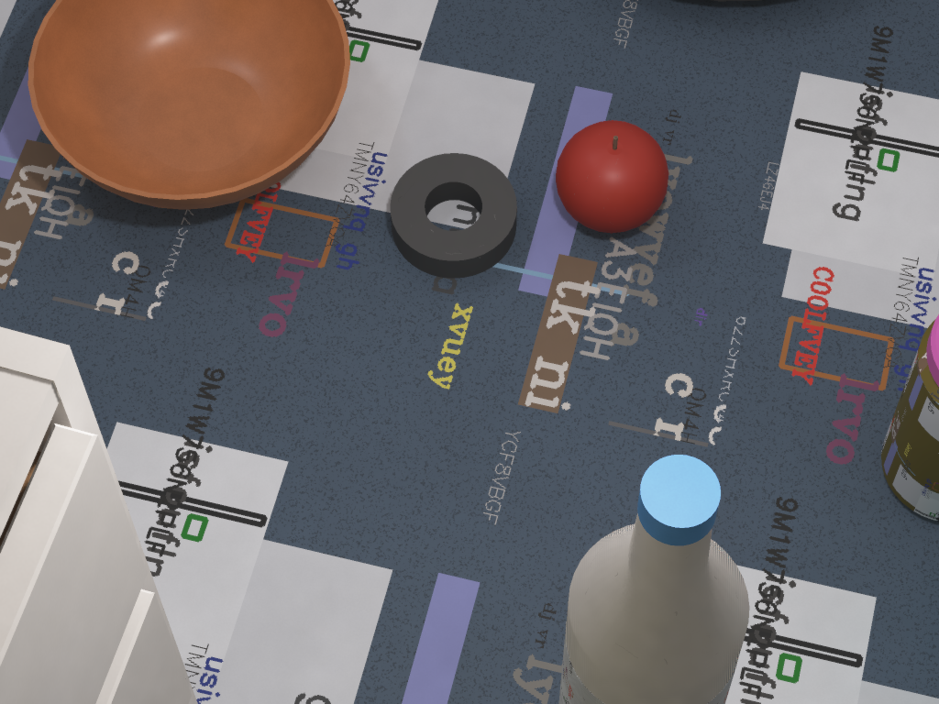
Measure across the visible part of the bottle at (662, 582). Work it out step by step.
True span ≈ 7.2 cm
Edges: (573, 574), (746, 590)
Apparent span = sqrt((746 - 573)^2 + (590 - 574)^2) = 174 px
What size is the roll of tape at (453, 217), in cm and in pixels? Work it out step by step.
True span ≈ 7.3 cm
Edges: (453, 153), (453, 278)
Apparent span = 278 - 153 = 125 px
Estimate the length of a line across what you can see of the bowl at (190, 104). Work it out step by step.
True span ≈ 16.8 cm
Edges: (32, 104), (339, 104)
Apparent span = 339 - 32 = 307 px
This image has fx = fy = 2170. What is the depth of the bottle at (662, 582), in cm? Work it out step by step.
Depth = focal length * true span / apparent span = 2170 * 7.2 / 174 = 89.8 cm
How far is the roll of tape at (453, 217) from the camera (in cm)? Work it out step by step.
Depth = focal length * true span / apparent span = 2170 * 7.3 / 125 = 126.7 cm
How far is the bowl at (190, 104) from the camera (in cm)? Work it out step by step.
Depth = focal length * true span / apparent span = 2170 * 16.8 / 307 = 118.7 cm
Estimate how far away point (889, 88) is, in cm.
125.7
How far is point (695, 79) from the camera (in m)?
1.26
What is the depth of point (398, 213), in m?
1.20
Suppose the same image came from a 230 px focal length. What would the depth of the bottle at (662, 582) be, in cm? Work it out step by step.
Depth = focal length * true span / apparent span = 230 * 7.2 / 174 = 9.5 cm
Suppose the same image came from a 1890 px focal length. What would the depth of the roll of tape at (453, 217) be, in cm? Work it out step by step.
Depth = focal length * true span / apparent span = 1890 * 7.3 / 125 = 110.4 cm
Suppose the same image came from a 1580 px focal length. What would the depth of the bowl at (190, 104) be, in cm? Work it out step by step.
Depth = focal length * true span / apparent span = 1580 * 16.8 / 307 = 86.5 cm
